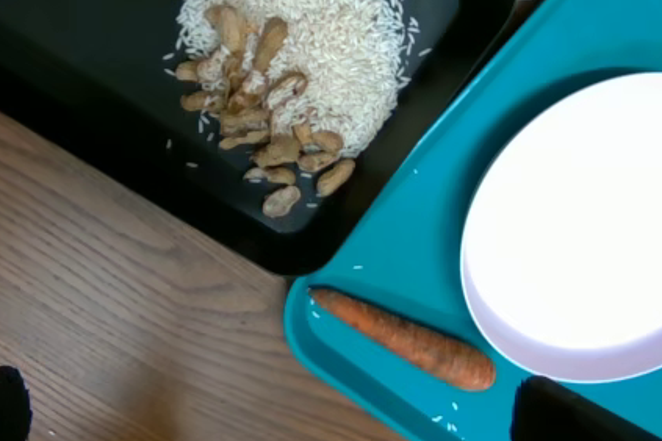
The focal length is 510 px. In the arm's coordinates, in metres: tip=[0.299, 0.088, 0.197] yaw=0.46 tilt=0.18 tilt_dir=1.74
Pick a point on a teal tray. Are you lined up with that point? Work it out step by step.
Teal tray: at (620, 24)
Spot straight below the gripper: (253, 176)
Error right in the picture ≈ 0.199 m
Error up in the picture ≈ 0.083 m
Picture right, in the arm's axes = (cos(yaw), sin(yaw)) = (cos(0.46), sin(0.46)) = (0.896, 0.444)
Picture up, in the arm's axes = (-sin(yaw), cos(yaw)) = (-0.444, 0.896)
Move = error right · picture right + error up · picture up = 0.199 · (0.896, 0.444) + 0.083 · (-0.444, 0.896) = (0.141, 0.163) m
Target = tip + move = (0.299, 0.088) + (0.141, 0.163) = (0.440, 0.251) m
Length of the move = √(0.141² + 0.163²) = 0.216 m
Lined up (within 0.02 m)? 0.216 ≥ 0.02, so no
